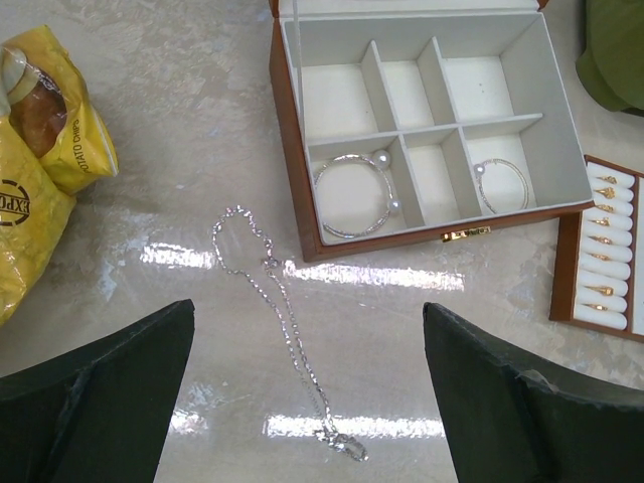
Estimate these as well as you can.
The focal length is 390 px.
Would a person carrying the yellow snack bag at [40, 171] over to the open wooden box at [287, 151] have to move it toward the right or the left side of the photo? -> Right.
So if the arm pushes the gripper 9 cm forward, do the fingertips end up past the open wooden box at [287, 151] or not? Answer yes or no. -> No.
